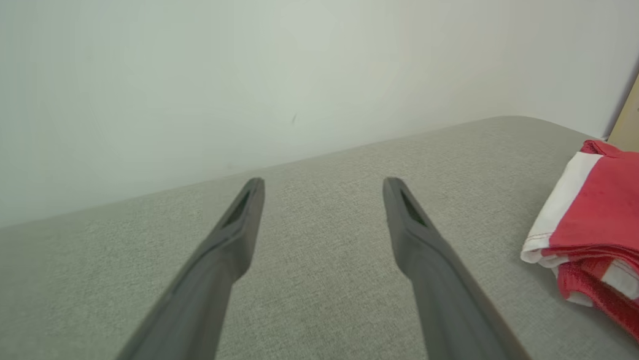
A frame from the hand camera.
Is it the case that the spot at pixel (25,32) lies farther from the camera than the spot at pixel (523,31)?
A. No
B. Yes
A

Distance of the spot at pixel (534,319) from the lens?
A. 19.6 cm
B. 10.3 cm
A

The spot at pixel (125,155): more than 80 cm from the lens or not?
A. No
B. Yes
A

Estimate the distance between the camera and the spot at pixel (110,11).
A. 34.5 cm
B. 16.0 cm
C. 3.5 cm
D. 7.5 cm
A

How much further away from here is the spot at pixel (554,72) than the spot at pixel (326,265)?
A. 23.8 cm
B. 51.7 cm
B

